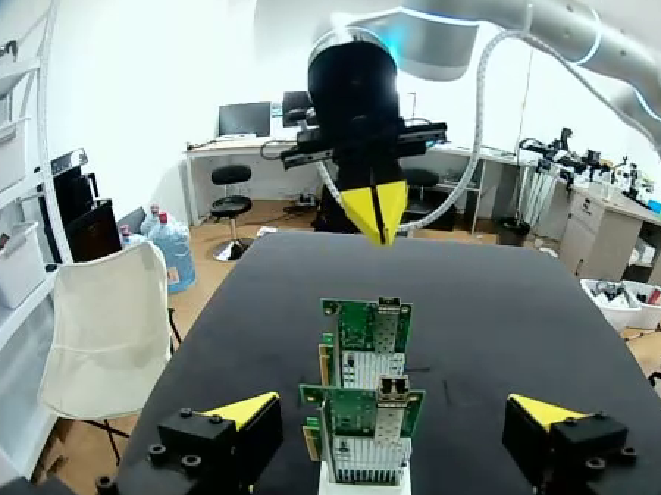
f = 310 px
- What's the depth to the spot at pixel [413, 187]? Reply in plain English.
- Relative to the camera, the spot at pixel [413, 187] sits at a depth of 2.27 metres.
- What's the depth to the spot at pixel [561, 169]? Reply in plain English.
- Relative to the camera, the spot at pixel [561, 169] sits at a depth of 1.70 metres.
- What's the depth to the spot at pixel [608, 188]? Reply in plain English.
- Relative to the camera, the spot at pixel [608, 188] sits at a depth of 1.32 metres.
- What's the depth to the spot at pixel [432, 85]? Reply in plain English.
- Relative to the camera, the spot at pixel [432, 85] sits at a depth of 2.45 metres.
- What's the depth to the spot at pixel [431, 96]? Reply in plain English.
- Relative to the camera, the spot at pixel [431, 96] sits at a depth of 2.49 metres.
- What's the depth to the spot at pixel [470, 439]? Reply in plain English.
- Relative to the camera, the spot at pixel [470, 439] sits at a depth of 0.24 metres.
